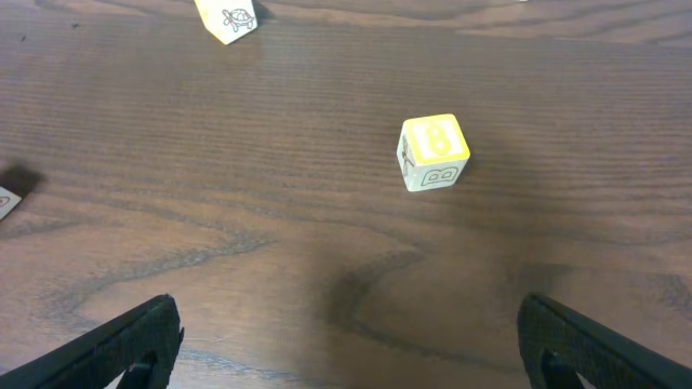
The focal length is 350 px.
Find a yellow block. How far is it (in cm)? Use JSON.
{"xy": [433, 152], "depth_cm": 18.3}
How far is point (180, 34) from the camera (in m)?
0.27
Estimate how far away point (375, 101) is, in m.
0.24
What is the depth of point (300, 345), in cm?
16.8
